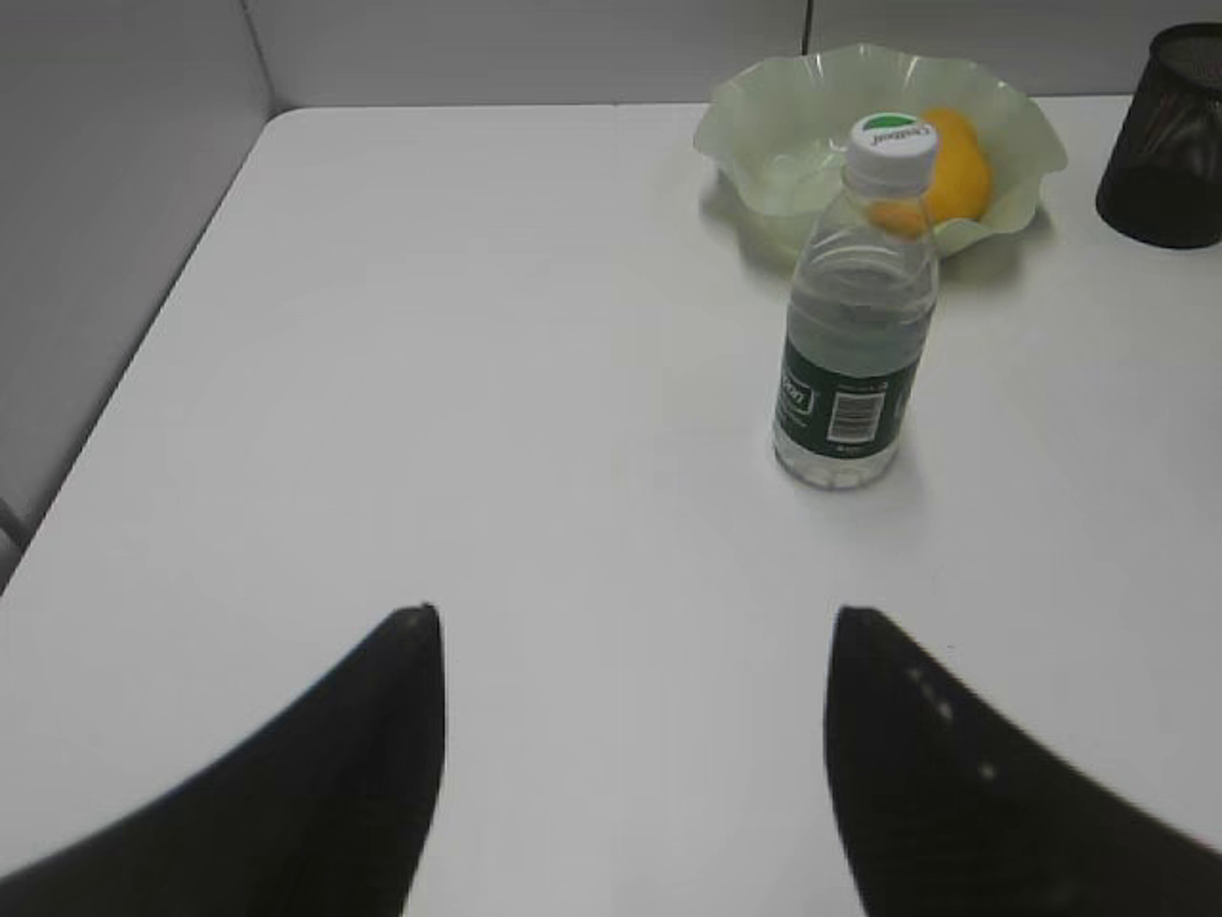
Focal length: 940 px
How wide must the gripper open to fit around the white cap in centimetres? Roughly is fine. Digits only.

3

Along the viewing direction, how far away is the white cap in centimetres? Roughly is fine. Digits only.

34

